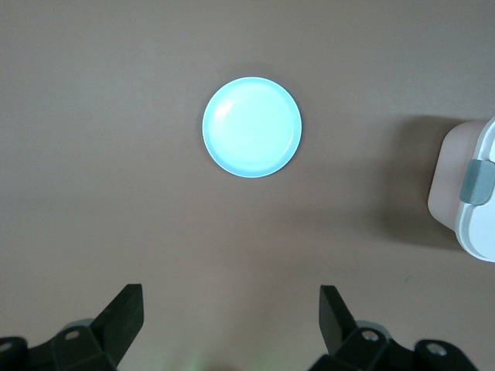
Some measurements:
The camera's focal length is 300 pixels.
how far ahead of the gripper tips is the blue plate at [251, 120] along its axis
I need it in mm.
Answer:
Still 419 millimetres.
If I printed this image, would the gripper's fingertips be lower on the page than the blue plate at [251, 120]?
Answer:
Yes.
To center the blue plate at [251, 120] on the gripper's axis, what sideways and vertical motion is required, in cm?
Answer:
Move the gripper 1.3 centimetres right and 15.6 centimetres up.
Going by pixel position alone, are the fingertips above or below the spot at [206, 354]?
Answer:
In the 2D image, the fingertips are above the spot at [206, 354].
